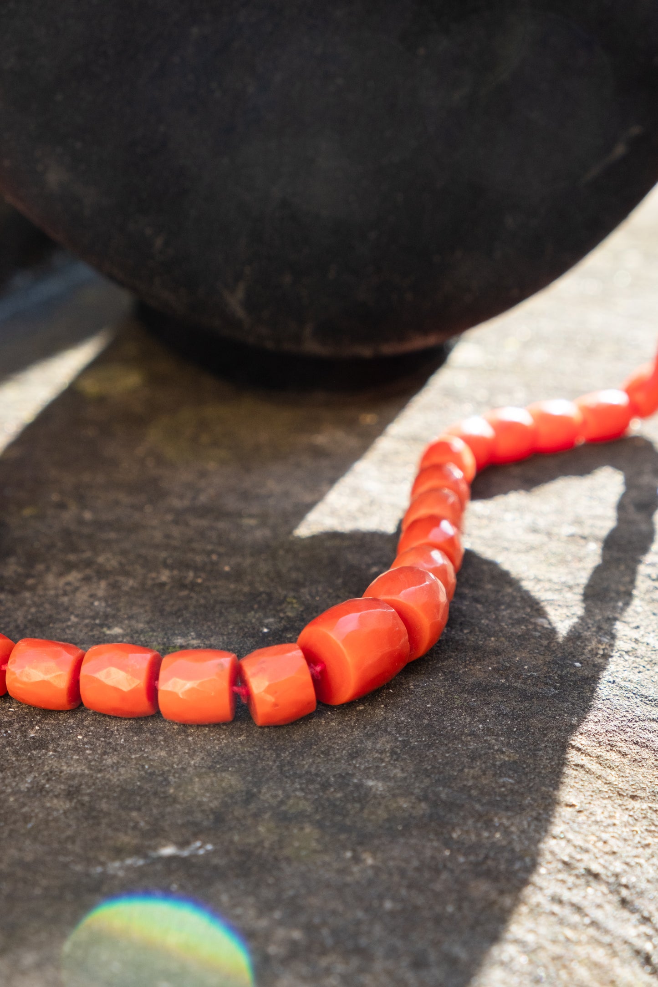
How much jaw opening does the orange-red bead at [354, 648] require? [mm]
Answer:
I'd say 13 mm.
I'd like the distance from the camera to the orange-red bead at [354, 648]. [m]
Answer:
Maybe 0.149 m.
